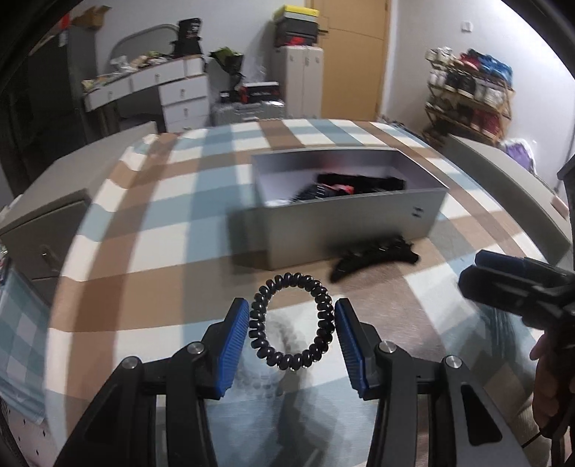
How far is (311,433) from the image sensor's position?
0.097 meters

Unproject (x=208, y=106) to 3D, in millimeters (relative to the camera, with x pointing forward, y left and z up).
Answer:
(1394, 564, 918)

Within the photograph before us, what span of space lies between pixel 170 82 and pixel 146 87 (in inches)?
6.74

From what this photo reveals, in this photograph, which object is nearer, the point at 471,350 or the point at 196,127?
the point at 471,350

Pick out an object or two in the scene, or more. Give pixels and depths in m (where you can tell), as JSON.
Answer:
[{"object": "black spiral hair tie", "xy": [321, 310]}, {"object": "open silver box", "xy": [350, 216], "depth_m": 0.173}]

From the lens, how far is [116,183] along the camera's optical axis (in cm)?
29.7

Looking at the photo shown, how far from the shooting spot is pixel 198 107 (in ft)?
4.523

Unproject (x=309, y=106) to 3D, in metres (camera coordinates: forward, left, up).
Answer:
(1.542, -0.164, 0.966)

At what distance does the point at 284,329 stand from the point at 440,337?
4.96 inches

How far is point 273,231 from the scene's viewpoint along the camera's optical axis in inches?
6.44

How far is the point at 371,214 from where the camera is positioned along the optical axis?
0.584ft

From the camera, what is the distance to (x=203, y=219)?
0.801 ft

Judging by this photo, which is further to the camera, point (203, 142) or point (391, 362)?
point (203, 142)

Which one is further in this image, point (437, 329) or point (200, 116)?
point (200, 116)

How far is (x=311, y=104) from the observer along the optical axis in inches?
60.46

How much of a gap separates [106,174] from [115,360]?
308mm

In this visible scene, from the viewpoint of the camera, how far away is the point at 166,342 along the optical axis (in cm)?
13.9

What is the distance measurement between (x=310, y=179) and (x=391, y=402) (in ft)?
0.764
